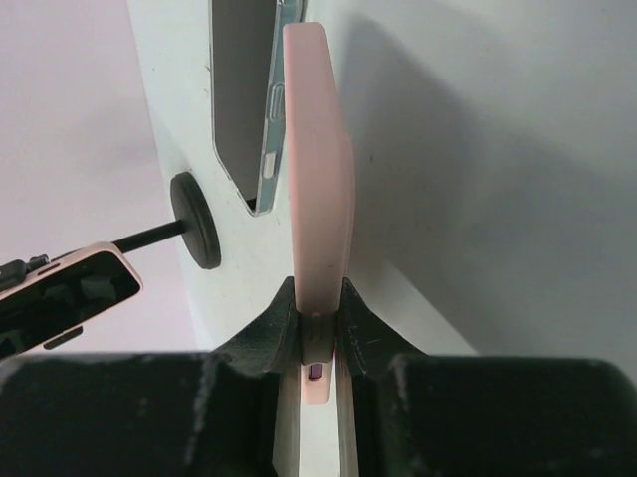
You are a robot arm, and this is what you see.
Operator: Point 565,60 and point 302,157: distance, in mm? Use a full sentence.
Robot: The distance separating point 565,60 and point 302,157 is roughly 60 millimetres.
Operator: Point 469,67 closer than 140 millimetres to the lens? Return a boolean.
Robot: True
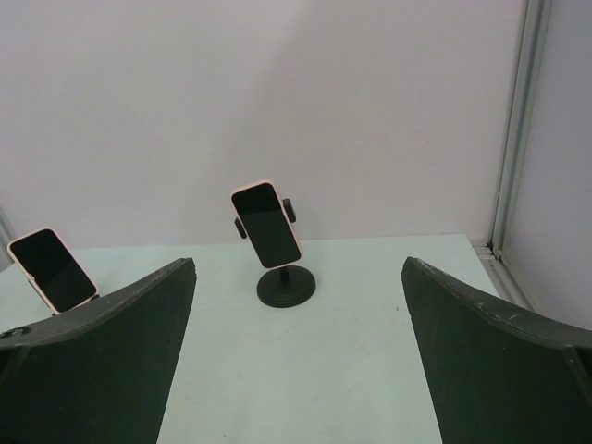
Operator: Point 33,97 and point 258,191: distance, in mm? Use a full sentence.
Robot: The distance separating point 33,97 and point 258,191 is roughly 579 millimetres.
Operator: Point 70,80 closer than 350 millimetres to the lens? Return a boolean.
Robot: False
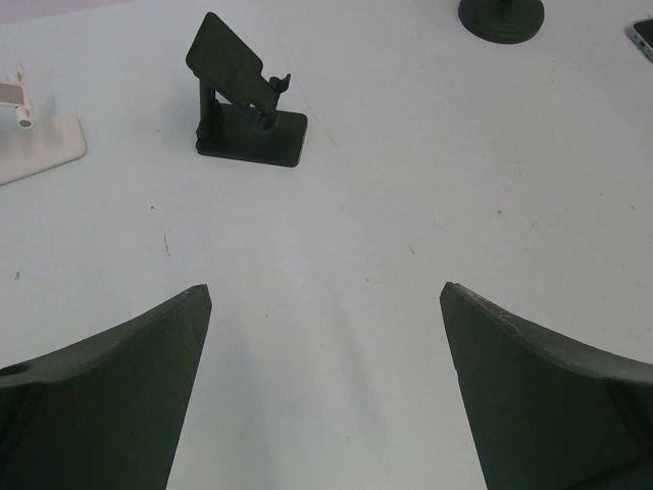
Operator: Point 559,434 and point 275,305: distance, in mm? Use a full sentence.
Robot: The distance separating point 559,434 and point 275,305 is roughly 306 millimetres.
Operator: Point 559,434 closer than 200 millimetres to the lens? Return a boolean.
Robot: True
